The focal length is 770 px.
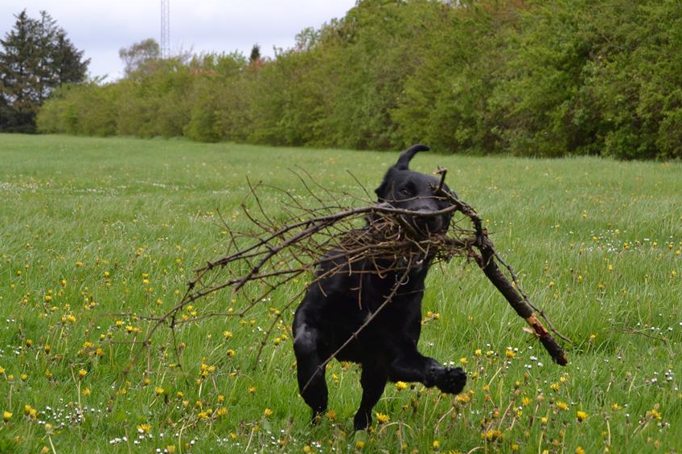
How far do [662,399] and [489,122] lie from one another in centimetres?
2746

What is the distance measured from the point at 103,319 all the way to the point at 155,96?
57.0m

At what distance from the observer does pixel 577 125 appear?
85.6 feet

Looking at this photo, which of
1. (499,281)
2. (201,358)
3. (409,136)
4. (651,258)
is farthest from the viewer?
(409,136)

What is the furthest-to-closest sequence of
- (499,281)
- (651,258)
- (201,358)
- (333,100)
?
(333,100)
(651,258)
(201,358)
(499,281)

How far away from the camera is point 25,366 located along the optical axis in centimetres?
399

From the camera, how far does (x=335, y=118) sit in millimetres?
39850

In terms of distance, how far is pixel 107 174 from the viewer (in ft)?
63.2

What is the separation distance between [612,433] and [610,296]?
233 cm

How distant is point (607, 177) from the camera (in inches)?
587

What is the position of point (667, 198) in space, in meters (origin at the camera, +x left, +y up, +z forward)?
(-4.70, 0.41, 10.93)

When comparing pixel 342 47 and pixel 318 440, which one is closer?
pixel 318 440

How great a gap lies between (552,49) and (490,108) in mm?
4109

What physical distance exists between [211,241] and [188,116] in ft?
160

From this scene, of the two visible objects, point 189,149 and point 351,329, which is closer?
point 351,329

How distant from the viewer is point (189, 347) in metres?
4.39

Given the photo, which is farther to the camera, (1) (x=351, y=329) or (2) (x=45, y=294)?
(2) (x=45, y=294)

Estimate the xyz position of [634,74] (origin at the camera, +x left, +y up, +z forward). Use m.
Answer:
(-8.81, 4.59, 22.87)

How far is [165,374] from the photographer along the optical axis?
12.9 feet

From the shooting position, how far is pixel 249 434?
331 centimetres

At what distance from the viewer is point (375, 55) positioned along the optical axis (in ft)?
125

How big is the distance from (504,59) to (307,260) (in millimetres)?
27553

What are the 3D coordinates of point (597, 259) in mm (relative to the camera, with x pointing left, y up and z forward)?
(-2230, -287, 6608)
